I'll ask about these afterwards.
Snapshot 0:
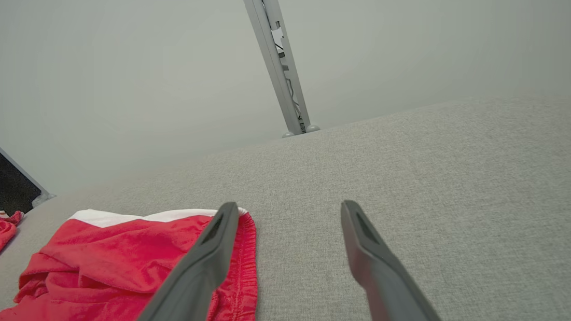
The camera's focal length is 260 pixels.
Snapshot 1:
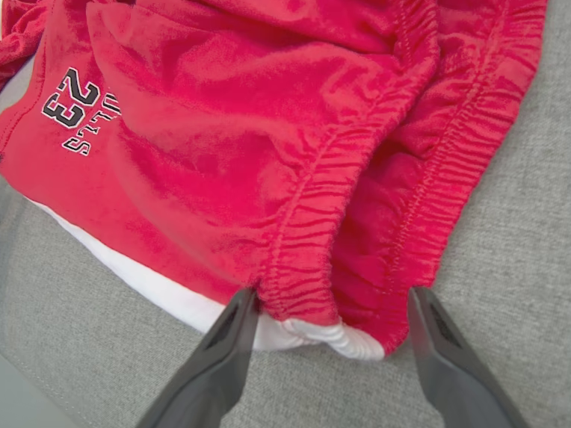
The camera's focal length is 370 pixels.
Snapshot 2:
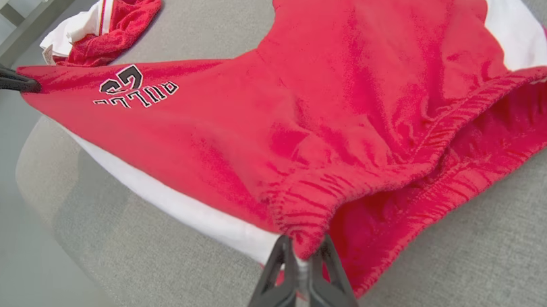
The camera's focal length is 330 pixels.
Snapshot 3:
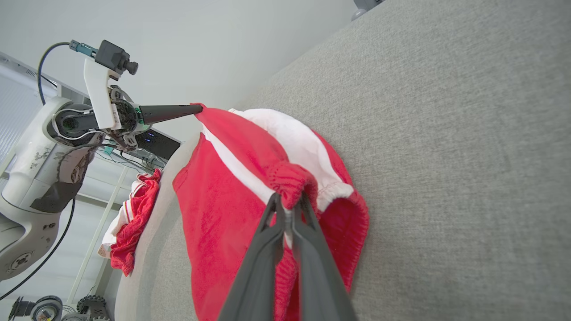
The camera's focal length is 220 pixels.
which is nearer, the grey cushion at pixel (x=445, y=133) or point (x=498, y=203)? point (x=498, y=203)
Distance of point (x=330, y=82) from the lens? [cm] 24.6
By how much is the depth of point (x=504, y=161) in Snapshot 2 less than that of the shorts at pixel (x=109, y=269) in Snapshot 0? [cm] 3.9
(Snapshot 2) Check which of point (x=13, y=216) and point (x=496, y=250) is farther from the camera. point (x=13, y=216)
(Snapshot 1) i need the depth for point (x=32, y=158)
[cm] 25.0
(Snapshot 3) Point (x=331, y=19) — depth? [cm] 47.6
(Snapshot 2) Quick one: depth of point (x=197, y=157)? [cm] 20.4
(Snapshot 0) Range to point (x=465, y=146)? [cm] 27.1
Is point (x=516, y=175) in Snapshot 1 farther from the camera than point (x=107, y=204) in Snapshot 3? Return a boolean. False
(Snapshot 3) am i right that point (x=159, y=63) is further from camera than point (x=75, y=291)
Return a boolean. False
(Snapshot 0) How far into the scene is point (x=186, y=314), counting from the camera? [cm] 5.9
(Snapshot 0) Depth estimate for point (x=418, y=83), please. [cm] 61.7
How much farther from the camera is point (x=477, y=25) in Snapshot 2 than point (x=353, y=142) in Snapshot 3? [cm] 4.2
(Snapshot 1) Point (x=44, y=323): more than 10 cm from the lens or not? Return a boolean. True
